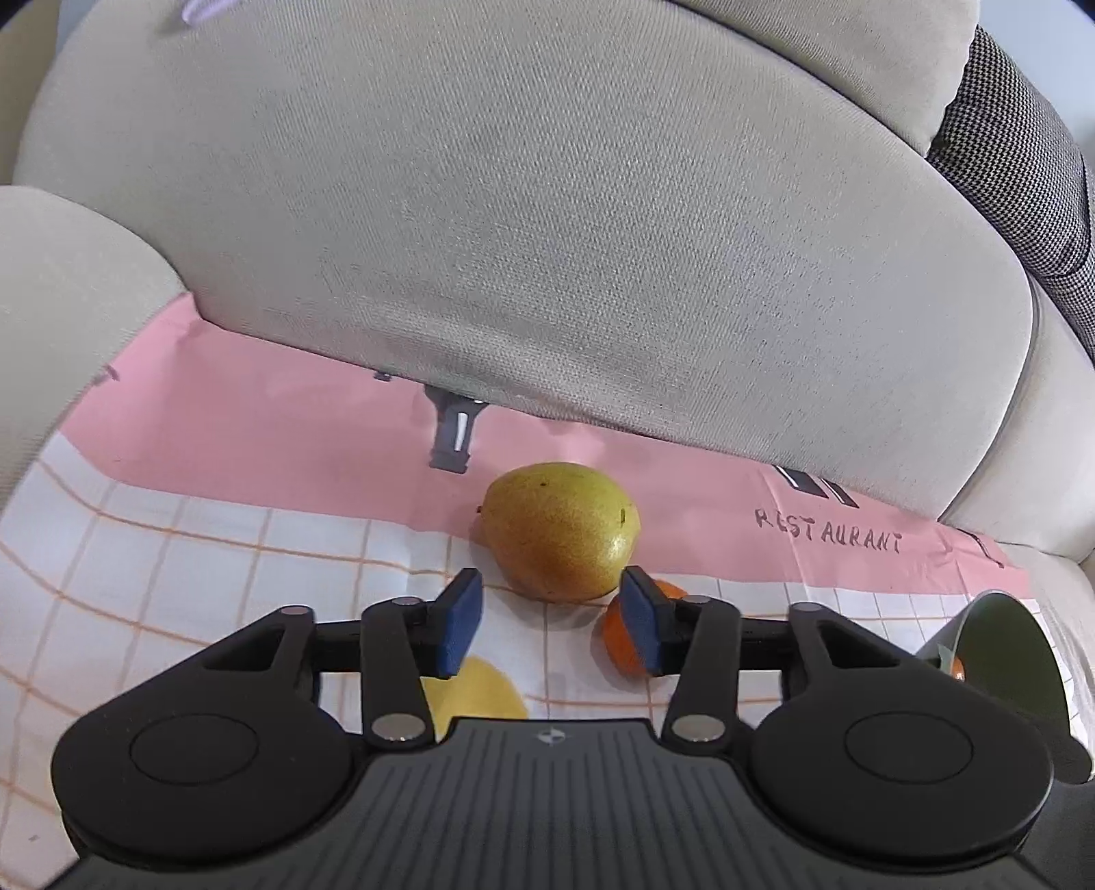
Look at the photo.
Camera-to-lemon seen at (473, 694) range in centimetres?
That's 18.1 cm.
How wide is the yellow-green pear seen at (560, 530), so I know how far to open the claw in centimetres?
That'd be about 6.5 cm.
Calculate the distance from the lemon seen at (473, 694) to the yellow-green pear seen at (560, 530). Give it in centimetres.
They're about 7.3 cm apart.
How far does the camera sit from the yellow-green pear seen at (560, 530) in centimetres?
Around 19.7 cm.
